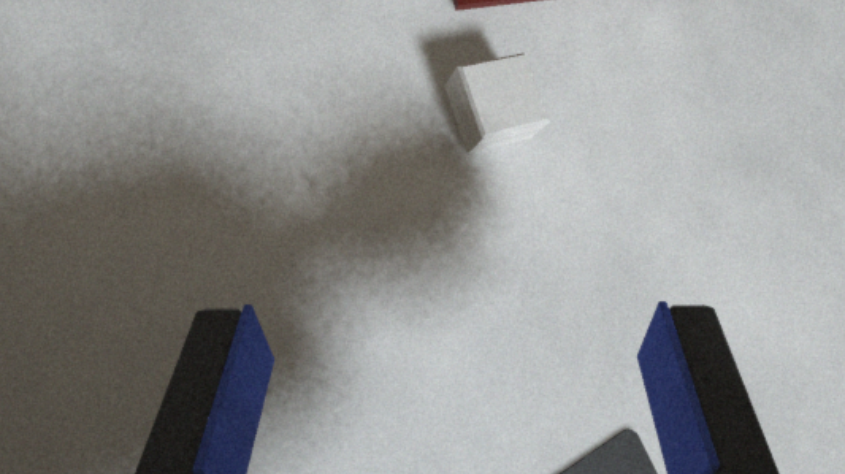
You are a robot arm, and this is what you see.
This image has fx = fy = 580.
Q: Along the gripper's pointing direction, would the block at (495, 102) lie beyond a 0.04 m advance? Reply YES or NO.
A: YES
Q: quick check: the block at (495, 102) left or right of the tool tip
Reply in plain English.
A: From the hand's current position, the block at (495, 102) is to the right.
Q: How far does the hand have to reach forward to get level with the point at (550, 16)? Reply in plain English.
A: In the gripper's forward direction, the gap from the tips to the point at (550, 16) measures 4.1 in.
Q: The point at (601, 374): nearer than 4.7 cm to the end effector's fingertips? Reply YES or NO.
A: NO
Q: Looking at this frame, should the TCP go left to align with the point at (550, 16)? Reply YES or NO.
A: NO
